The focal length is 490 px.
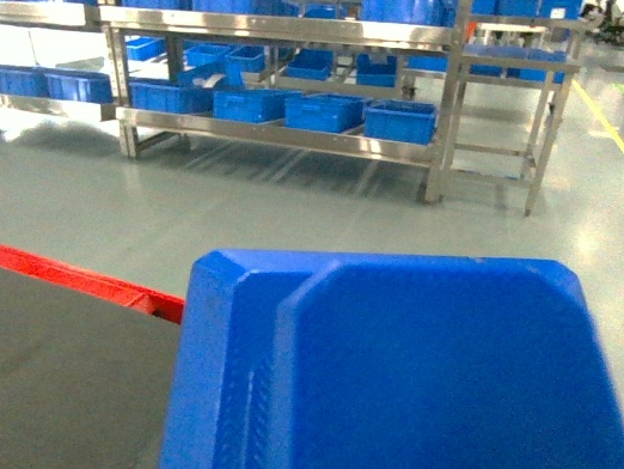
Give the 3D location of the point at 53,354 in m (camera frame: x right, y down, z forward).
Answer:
(-0.219, 0.102, 0.402)

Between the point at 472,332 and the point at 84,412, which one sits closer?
the point at 472,332

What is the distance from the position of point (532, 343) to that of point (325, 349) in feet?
0.103

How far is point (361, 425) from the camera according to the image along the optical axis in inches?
2.64

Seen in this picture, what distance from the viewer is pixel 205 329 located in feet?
0.280

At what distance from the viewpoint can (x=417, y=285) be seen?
0.075m

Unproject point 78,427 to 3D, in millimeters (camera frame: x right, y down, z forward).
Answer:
(-168, 139, 337)

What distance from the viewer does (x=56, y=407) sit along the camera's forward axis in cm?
35.2

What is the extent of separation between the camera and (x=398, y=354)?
7.3 centimetres

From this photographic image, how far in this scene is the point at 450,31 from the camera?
2.245m

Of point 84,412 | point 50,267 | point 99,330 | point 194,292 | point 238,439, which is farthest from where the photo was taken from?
point 50,267

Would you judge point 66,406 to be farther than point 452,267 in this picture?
Yes

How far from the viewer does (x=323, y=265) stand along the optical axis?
7.8 cm

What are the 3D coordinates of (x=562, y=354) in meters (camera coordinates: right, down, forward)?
(0.037, 0.018, 0.071)

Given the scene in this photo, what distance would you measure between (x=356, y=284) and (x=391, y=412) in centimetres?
2.0

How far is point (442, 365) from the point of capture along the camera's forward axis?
74mm

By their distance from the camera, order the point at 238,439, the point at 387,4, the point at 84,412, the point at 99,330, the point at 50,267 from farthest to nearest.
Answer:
the point at 387,4, the point at 50,267, the point at 99,330, the point at 84,412, the point at 238,439

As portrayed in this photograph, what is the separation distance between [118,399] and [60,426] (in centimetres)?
4.4

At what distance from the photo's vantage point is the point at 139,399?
0.368 meters

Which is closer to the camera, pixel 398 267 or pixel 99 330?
pixel 398 267

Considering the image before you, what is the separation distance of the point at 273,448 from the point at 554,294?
0.156ft

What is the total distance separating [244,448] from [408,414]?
0.080 ft
